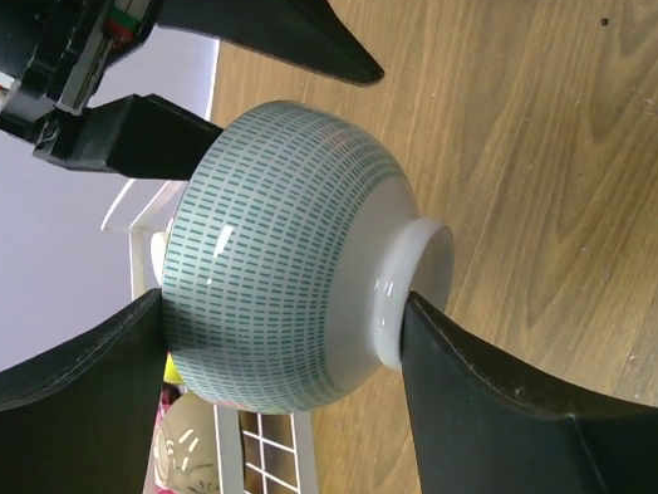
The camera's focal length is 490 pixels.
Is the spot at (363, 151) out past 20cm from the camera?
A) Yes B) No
B) No
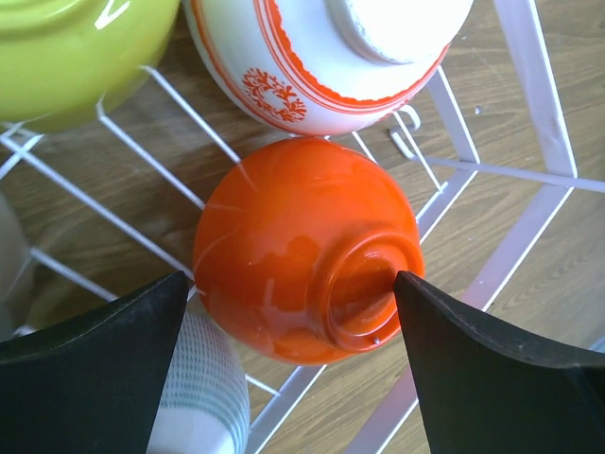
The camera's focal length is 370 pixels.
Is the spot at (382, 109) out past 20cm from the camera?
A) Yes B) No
B) No
